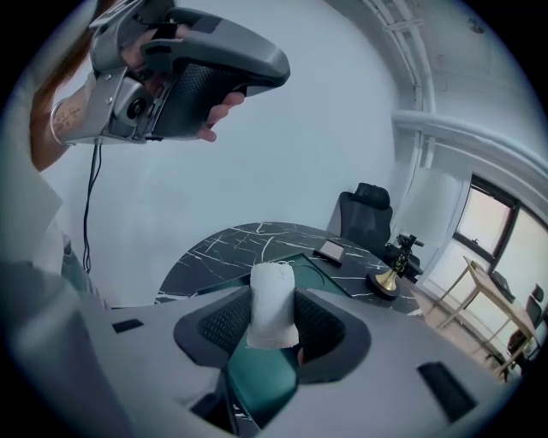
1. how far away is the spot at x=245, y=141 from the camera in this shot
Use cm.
About 54.9 centimetres
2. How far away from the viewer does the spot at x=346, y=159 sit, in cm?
About 90.4 centimetres
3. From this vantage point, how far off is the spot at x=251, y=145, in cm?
About 56.8 centimetres
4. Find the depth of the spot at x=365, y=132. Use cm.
About 87.1 centimetres
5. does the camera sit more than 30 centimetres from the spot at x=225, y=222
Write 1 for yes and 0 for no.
1
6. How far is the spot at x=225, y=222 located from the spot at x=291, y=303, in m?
About 0.636 metres
